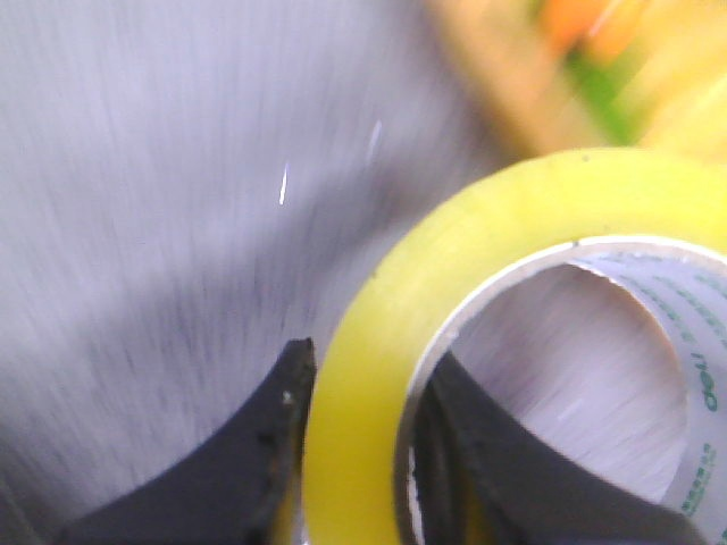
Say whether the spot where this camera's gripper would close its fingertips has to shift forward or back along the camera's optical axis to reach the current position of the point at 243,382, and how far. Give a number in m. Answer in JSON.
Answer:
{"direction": "forward", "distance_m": 0.091}

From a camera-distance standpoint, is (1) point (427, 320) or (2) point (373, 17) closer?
(1) point (427, 320)

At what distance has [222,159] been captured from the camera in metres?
0.224

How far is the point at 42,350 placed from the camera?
195 millimetres

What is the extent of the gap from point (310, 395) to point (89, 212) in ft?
0.496

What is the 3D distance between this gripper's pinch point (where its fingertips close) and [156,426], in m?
0.113

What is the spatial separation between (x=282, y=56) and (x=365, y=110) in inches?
1.64

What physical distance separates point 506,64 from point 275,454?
0.585 feet

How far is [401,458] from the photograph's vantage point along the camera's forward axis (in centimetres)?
7.0

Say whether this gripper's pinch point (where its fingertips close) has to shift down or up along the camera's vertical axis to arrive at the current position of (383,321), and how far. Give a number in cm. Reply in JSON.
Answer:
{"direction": "up", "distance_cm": 2.1}

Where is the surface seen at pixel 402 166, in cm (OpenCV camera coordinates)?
(1.7, -3.6, 24.1)

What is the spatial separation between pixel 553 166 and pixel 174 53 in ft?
0.599

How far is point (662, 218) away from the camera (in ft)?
0.309

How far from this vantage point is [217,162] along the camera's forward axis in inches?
8.79

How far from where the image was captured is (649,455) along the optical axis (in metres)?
0.235

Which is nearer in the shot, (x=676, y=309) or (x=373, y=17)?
(x=676, y=309)

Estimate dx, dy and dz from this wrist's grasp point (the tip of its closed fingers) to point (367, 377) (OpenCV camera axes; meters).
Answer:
(0.001, -0.012, -0.026)

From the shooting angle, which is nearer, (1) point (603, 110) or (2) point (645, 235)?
(2) point (645, 235)

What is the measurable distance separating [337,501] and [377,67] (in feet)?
0.711

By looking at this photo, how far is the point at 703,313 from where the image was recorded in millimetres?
119

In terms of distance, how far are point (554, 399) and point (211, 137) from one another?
175 mm

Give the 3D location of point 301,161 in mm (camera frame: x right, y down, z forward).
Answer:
(-26, -36, 231)

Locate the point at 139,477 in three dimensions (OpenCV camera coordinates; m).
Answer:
(-0.077, 0.078, 0.193)

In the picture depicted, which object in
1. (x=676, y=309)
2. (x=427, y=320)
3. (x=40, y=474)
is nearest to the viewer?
(x=427, y=320)

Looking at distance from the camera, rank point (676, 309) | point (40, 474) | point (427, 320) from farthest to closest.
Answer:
point (40, 474), point (676, 309), point (427, 320)

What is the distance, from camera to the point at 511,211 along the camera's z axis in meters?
0.095

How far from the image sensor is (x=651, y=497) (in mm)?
231
